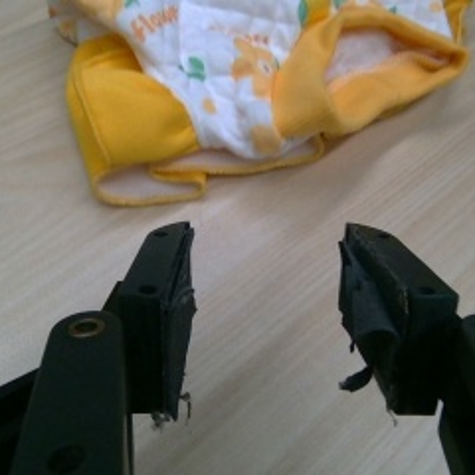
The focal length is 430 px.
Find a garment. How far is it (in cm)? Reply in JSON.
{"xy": [218, 84], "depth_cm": 17.7}
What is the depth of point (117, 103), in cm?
16.0
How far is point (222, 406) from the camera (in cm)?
13.7
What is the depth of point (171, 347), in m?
0.075
